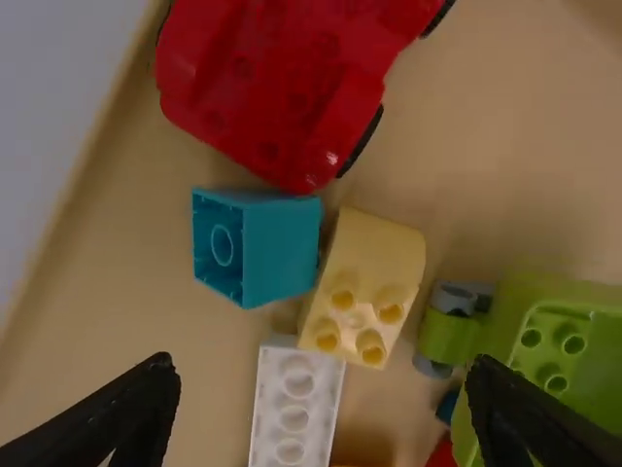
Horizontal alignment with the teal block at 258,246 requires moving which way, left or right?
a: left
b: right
a
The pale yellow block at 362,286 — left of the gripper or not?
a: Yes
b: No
b
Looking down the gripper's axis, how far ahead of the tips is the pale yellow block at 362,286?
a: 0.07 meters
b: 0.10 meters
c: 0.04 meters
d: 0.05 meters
c
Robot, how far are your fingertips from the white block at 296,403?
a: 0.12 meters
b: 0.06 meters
b
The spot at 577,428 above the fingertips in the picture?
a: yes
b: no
b
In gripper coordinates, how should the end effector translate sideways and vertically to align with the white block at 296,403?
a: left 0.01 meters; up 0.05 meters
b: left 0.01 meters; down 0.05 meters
b
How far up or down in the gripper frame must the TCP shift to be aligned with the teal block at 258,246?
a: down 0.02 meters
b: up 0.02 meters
b
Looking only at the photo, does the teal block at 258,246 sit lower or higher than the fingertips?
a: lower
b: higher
b
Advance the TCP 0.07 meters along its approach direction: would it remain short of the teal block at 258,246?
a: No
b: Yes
a
